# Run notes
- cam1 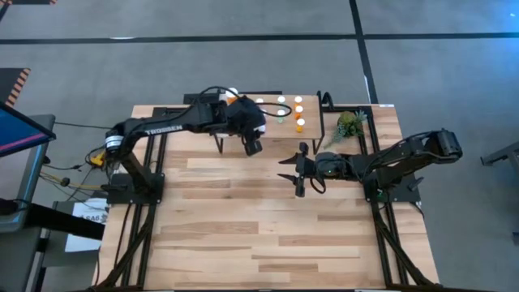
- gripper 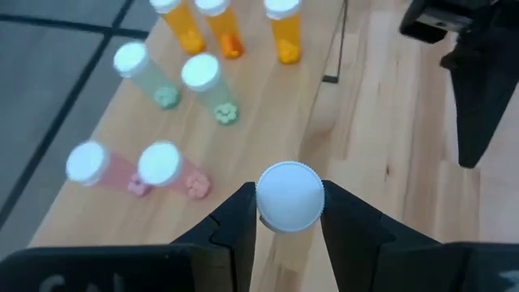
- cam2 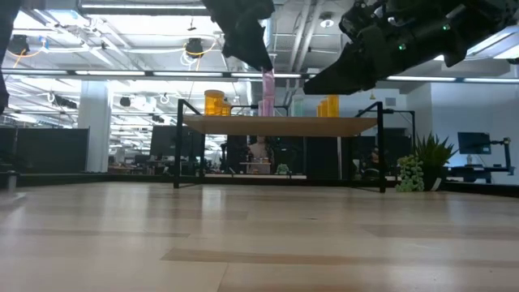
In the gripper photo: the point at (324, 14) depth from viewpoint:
9.9in.
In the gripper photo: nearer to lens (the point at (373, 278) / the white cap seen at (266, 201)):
The point at (373, 278).
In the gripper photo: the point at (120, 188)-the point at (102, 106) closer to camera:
The point at (120, 188).
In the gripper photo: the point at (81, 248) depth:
1.4in.
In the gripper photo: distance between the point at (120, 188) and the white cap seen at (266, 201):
5.9in.
